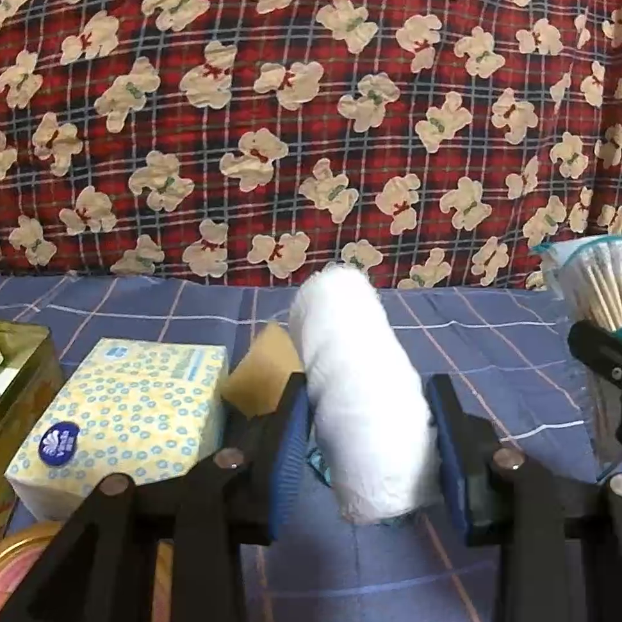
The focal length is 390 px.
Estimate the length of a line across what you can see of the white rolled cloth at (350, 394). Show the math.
Actual size ≈ 3.1 cm
Opposite edges: (313, 405), (420, 376)
Size in pixels = sqrt((420 - 313)^2 + (405 - 376)^2) = 111 px
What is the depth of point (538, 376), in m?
0.343
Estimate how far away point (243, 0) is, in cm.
31.8
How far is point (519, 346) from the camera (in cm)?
40.1
